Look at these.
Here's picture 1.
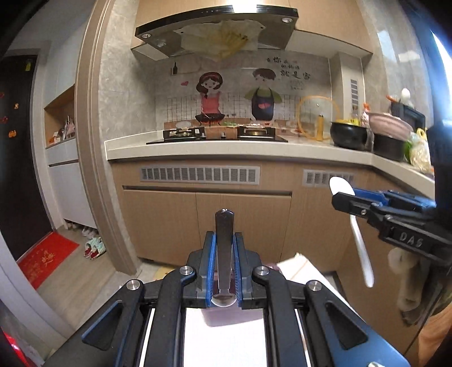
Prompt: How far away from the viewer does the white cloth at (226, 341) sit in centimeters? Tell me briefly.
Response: Maybe 27.6 centimetres.

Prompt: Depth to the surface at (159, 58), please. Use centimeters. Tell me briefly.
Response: About 102.1 centimetres from the camera.

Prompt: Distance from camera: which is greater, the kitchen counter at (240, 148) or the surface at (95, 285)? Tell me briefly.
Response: It would be the surface at (95, 285).

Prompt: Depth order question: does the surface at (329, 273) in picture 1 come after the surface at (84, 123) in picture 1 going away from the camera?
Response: Yep.

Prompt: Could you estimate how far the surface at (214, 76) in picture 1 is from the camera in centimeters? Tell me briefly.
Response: 108.0 centimetres from the camera.

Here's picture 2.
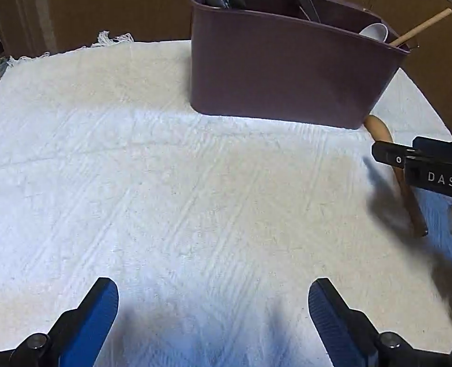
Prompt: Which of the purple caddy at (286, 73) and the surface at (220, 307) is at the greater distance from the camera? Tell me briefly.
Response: The purple caddy at (286, 73) is the more distant one.

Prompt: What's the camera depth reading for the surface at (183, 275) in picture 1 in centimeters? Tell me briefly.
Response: Somewhere near 7.4 centimetres.

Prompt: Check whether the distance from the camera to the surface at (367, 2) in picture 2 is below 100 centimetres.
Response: Yep.

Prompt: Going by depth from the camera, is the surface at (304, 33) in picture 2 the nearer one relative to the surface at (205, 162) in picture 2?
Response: Yep.

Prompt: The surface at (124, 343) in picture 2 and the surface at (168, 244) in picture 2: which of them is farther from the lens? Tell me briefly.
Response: My answer is the surface at (168, 244) in picture 2.

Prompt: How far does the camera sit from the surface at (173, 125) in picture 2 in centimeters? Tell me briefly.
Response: 24.4 centimetres from the camera.

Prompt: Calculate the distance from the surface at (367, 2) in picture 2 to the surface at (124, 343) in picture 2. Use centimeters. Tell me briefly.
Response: About 79.3 centimetres apart.

